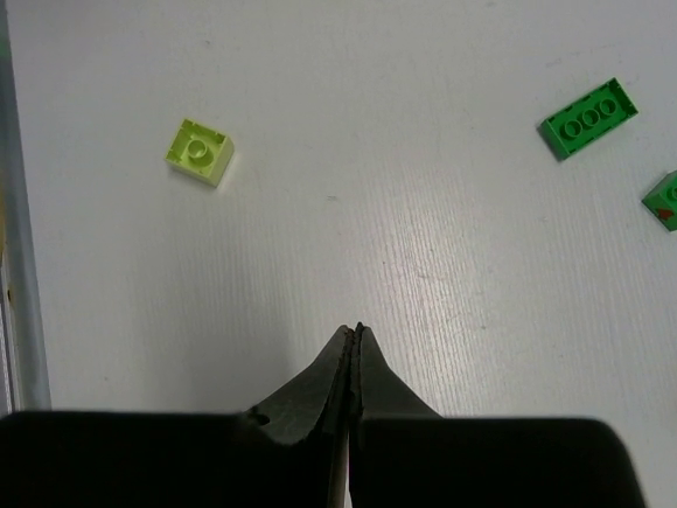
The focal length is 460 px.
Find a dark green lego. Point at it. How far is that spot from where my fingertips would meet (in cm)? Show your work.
Where the fingertips would meet: pixel (354, 338), depth ≈ 14.9 cm
Dark green lego: pixel (600, 111), depth ≈ 32.7 cm
Forward = object depth - fingertip depth = 32.7 - 14.9 = 17.8 cm
Right of the fingertips ≈ 17.0 cm
Down from the fingertips ≈ -14.3 cm
Straight-line distance = √(forward² + right² + down²) = √(17.8² + 17.0² + (-14.3)²) = 28.5 cm
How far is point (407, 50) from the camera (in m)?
0.332
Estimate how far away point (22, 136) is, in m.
0.310
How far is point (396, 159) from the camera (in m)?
0.324
